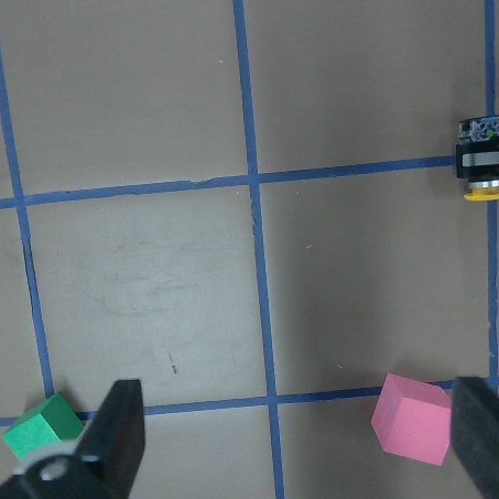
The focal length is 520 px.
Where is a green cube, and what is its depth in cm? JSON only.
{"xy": [51, 421], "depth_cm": 51.9}
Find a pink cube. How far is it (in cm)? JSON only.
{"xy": [411, 418], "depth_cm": 49.2}
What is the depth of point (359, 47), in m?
0.49
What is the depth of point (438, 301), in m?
0.54
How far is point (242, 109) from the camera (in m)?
0.51
